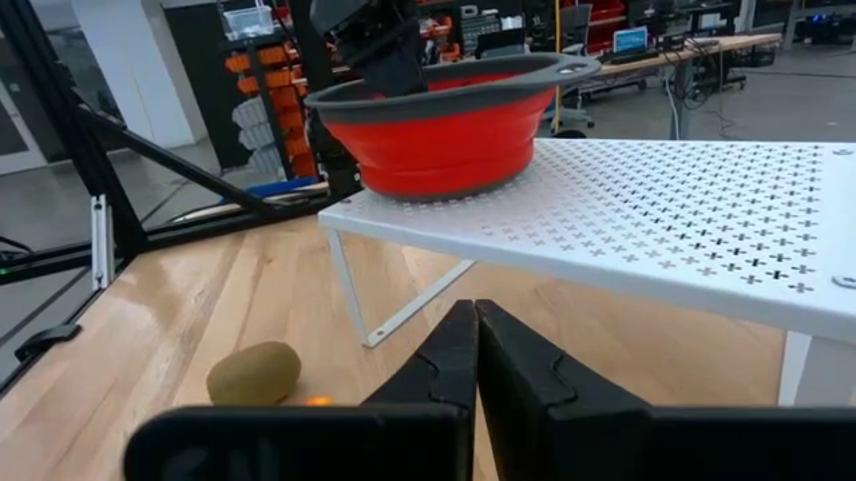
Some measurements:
The horizontal and vertical correction to target the glossy red bowl at (438, 142) is 1 centimeter to the left and 2 centimeters up.
Straight-line range from the fingertips to the white perforated metal stand at (705, 226): 17 centimeters.
The glossy red bowl at (438, 142) sits 26 centimeters from the camera.
